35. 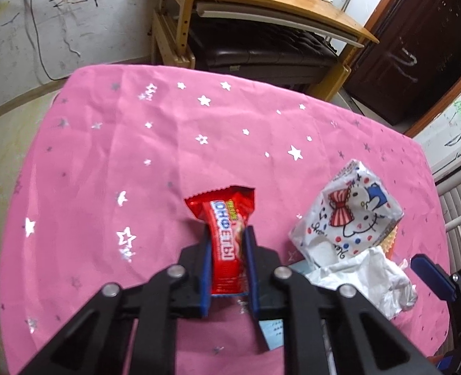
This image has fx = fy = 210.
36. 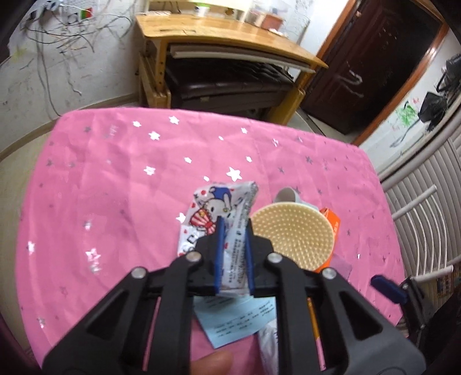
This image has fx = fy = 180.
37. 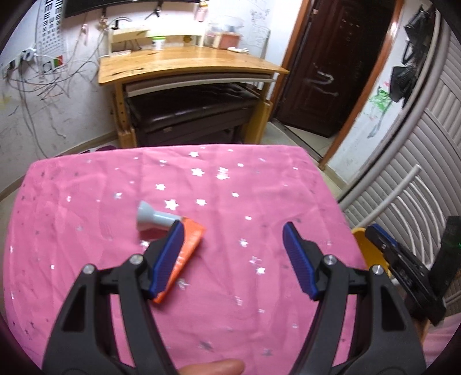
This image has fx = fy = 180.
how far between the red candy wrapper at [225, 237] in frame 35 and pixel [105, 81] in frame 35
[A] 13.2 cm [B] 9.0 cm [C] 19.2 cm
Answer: C
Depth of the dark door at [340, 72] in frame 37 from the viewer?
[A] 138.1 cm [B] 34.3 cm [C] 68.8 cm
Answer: A
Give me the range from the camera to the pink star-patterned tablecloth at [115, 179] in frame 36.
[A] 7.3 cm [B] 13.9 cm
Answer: B
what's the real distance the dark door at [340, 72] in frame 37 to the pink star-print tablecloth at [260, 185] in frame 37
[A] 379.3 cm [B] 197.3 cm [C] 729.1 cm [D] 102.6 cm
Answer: B
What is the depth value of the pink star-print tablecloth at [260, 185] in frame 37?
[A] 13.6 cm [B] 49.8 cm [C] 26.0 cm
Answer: C
